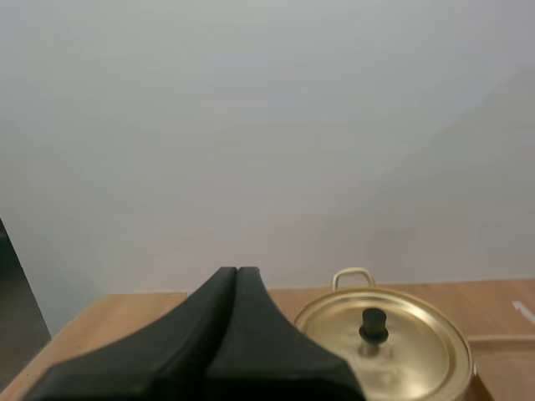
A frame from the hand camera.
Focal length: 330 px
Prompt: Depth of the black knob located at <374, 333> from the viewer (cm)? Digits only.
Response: 31

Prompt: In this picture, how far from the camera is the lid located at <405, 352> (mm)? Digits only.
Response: 303

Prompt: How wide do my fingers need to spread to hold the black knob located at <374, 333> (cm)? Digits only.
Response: 2

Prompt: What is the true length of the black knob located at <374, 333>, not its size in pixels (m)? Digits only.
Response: 0.03

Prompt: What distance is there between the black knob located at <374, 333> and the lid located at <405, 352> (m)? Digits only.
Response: 0.03

